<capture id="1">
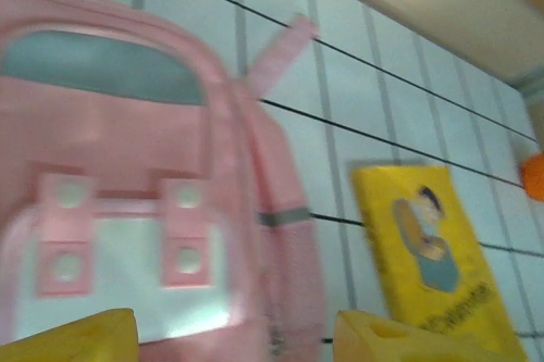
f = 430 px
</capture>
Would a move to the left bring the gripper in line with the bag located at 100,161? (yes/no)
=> yes
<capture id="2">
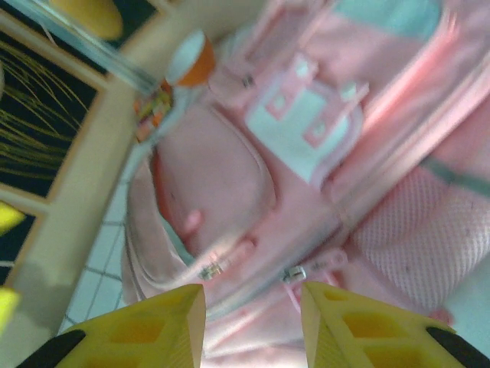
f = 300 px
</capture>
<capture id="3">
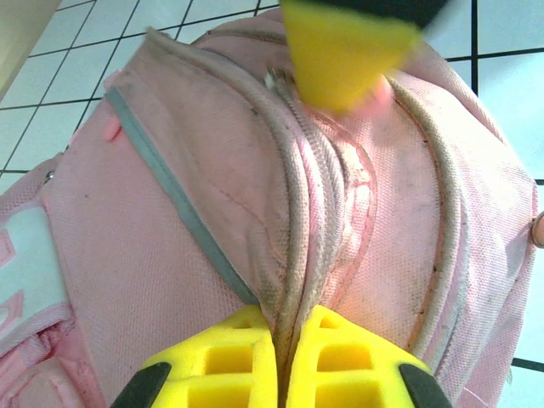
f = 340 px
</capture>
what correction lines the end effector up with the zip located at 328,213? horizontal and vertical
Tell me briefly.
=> 1.3 centimeters right and 3.2 centimeters up, roughly.
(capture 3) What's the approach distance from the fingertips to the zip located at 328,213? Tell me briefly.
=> About 0.7 centimeters.
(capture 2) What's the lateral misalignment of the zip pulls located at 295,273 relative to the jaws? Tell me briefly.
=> Something like 3.3 centimeters right.
